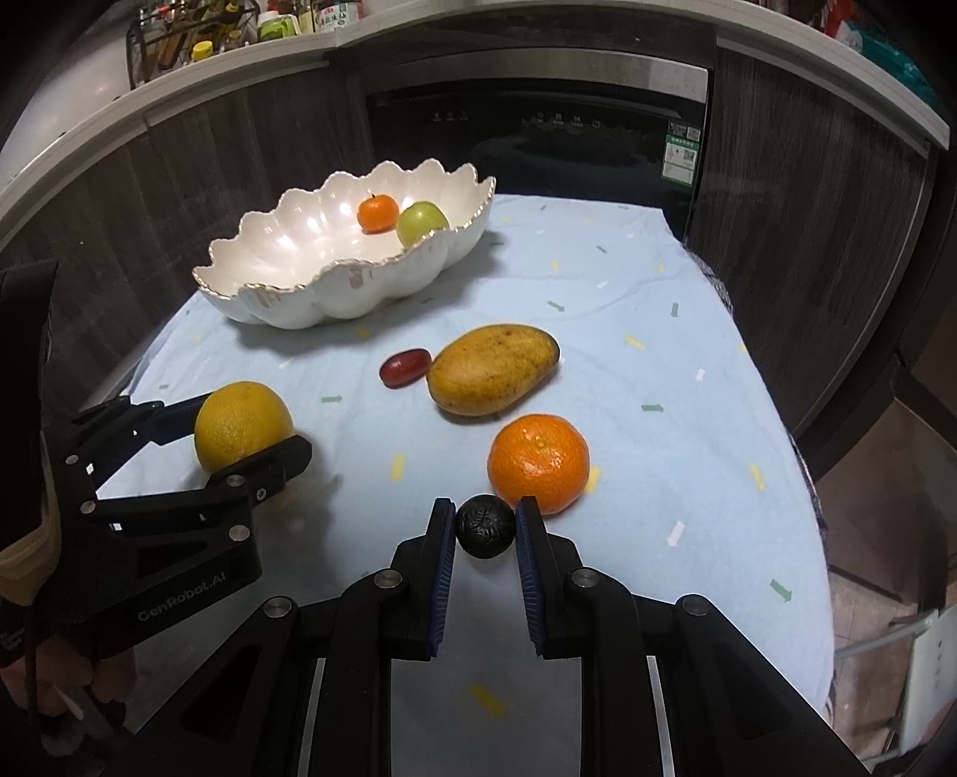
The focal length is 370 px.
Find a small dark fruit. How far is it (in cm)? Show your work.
Location: (483, 522)
Endpoints: (485, 494), (485, 558)
Apparent size = 558 - 494 = 64 px
True size: about 2.1 cm
Distance from the camera = focal length * true size / apparent size = 370 * 2.1 / 64 = 12.1 cm
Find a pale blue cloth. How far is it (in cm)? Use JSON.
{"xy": [603, 276], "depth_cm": 28.4}
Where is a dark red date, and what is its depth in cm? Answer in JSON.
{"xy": [404, 368], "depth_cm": 21.5}
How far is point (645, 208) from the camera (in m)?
0.359
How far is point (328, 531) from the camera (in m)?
0.160
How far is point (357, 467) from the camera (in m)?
0.184
